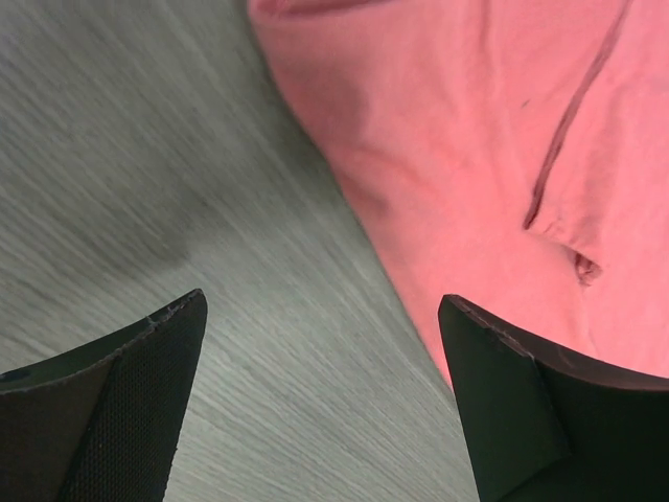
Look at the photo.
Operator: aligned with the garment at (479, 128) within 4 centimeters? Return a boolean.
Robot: False
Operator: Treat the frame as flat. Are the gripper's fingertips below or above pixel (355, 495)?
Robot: Above
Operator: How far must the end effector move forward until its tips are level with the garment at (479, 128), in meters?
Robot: 0.100 meters
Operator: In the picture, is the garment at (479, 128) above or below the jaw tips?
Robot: Above
